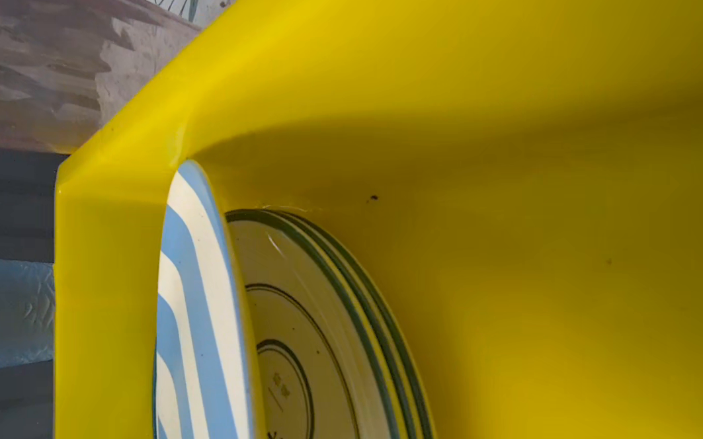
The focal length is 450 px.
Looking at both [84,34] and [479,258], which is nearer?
[479,258]

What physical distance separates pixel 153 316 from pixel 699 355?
0.826 feet

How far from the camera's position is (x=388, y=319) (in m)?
0.141

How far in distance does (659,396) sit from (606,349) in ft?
0.046

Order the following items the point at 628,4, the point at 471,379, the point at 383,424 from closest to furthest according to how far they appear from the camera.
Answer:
1. the point at 628,4
2. the point at 383,424
3. the point at 471,379

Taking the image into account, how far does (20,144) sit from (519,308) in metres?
0.209

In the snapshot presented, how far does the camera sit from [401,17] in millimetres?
81

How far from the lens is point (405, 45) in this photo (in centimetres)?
8.8

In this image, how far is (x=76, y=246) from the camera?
0.233 meters

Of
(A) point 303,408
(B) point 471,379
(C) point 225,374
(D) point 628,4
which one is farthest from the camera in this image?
(A) point 303,408

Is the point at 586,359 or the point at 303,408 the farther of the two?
the point at 303,408

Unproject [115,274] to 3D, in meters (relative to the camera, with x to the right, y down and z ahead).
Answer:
(-0.143, 0.031, 0.247)

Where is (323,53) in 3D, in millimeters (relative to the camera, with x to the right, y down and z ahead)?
(-6, -29, 91)

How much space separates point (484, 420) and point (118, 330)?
209 millimetres

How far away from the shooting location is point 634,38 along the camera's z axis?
8.7 cm

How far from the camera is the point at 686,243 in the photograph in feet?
0.388

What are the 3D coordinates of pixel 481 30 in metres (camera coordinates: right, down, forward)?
(0.020, -0.029, 0.084)

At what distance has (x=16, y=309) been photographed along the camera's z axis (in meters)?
0.284

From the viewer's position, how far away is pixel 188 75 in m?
0.104

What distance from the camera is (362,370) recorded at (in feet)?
0.436

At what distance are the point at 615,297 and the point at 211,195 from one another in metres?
0.107

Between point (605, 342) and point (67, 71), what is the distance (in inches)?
8.42

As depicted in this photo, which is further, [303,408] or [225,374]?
[303,408]
